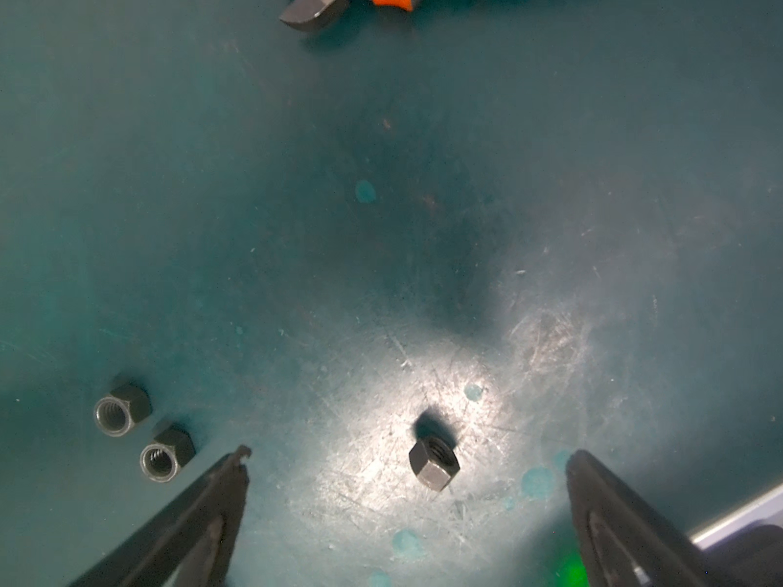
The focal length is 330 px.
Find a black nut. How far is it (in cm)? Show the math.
Pixel: (167, 453)
Opposite edges: (152, 441), (180, 468)
Apparent size = √((180 − 152)² + (468 − 441)²) = 39 px
Actual size ≈ 1.9 cm
Distance = focal length × actual size ÷ apparent size = 330 × 1.9 ÷ 39 = 16.1 cm
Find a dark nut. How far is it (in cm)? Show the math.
Pixel: (435, 465)
Opposite edges: (419, 479), (447, 445)
Apparent size = √((447 − 419)² + (479 − 445)²) = 44 px
Actual size ≈ 2.1 cm
Distance = focal length × actual size ÷ apparent size = 330 × 2.1 ÷ 44 = 15.8 cm
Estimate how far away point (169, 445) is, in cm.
16.8
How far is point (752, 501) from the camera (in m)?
0.15
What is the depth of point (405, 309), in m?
0.16
